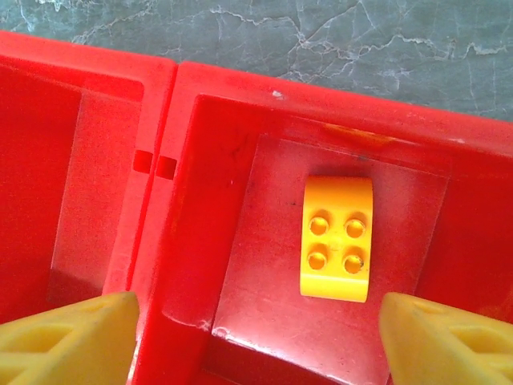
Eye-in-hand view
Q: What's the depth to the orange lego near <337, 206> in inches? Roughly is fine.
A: 6 inches.
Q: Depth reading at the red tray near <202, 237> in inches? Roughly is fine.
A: 5 inches.
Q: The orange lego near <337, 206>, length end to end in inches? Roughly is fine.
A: 2 inches.
